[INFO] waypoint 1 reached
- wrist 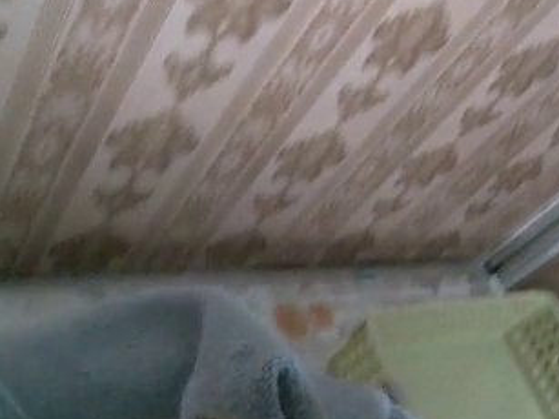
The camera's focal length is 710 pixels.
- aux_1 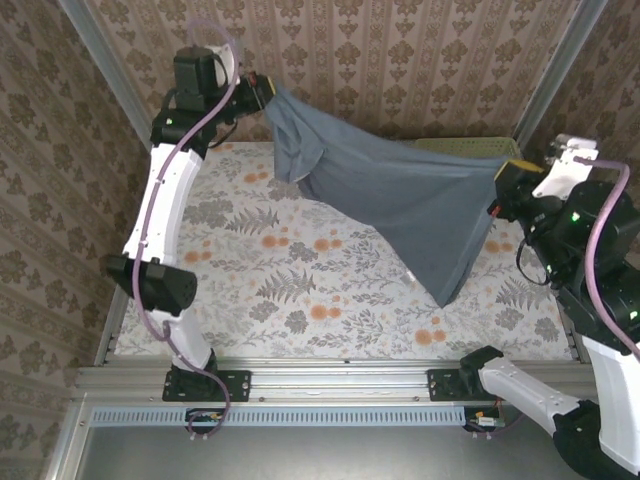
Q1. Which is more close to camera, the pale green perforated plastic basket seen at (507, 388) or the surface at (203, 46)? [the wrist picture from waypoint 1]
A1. The surface at (203, 46).

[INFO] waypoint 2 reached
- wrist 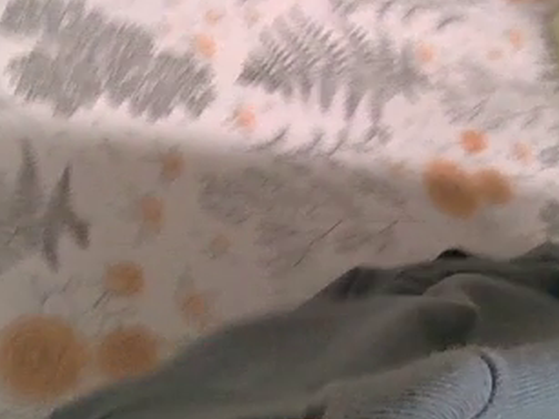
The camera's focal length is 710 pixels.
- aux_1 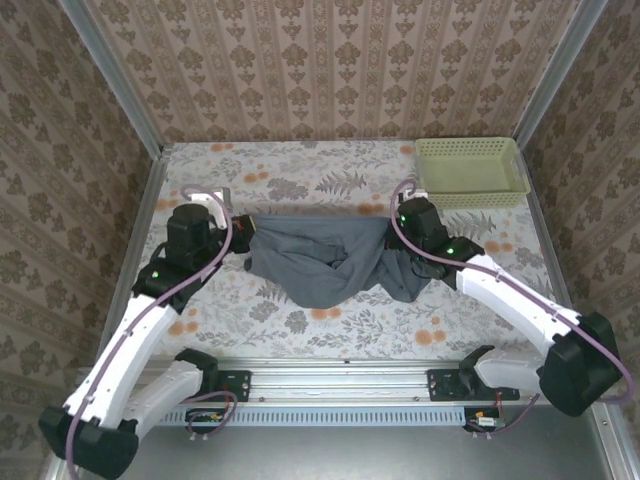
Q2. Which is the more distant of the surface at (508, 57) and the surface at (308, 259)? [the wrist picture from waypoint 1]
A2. The surface at (308, 259).

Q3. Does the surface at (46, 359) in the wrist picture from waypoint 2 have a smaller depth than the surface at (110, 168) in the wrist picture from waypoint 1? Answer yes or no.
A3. Yes.

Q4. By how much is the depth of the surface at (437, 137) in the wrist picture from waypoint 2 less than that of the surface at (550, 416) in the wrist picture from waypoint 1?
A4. 10.4in.

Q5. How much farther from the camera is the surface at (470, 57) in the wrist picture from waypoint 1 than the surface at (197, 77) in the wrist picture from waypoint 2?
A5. 3.3in.

